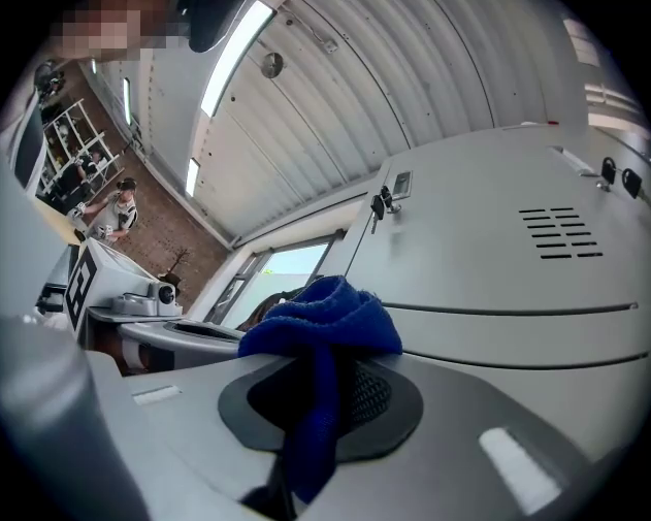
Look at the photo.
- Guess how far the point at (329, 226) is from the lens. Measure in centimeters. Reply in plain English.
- Along the camera's viewing axis, the point at (329, 226) is 182.3 centimeters out.
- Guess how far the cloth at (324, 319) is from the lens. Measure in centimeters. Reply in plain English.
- Along the camera's viewing axis, the cloth at (324, 319) is 8.0 centimeters out.
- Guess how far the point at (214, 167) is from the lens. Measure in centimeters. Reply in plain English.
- Along the camera's viewing axis, the point at (214, 167) is 214.0 centimeters out.
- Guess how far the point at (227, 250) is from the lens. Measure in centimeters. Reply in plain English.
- Along the camera's viewing axis, the point at (227, 250) is 391.1 centimeters out.
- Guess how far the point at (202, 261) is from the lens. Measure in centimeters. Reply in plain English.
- Along the camera's viewing axis, the point at (202, 261) is 347.3 centimeters out.
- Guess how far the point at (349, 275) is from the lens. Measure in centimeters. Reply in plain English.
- Along the camera's viewing axis, the point at (349, 275) is 16.6 centimeters out.
